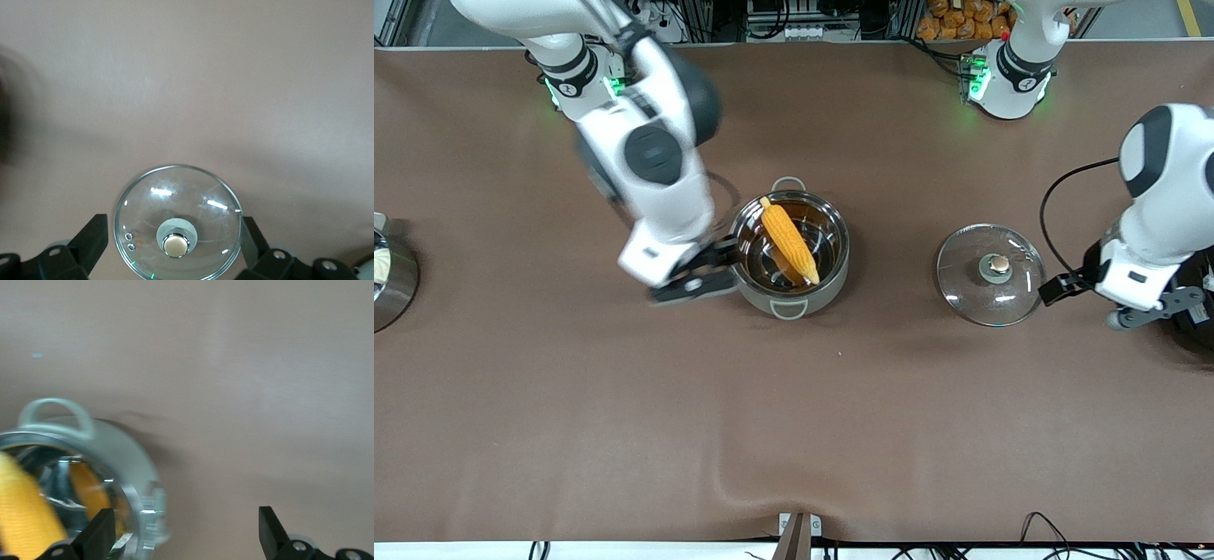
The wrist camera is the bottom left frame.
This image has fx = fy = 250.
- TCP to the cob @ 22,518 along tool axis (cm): 8.1
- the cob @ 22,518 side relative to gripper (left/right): left
